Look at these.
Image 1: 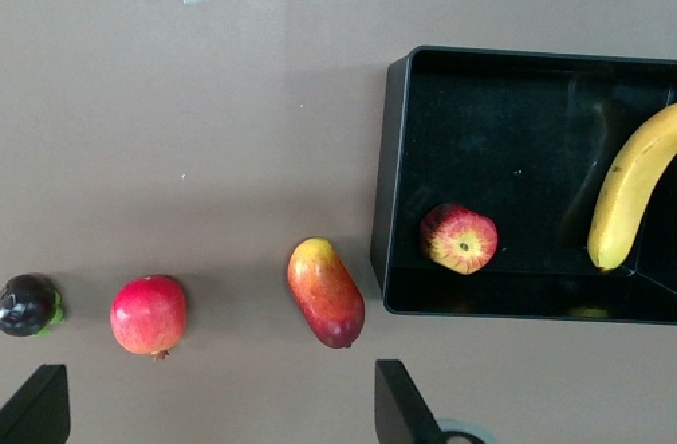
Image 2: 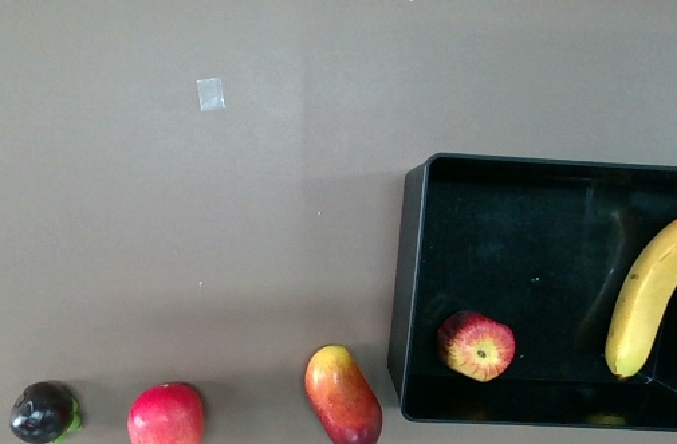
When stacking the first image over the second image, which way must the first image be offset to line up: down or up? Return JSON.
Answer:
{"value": "down"}
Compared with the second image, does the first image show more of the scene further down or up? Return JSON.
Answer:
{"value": "down"}
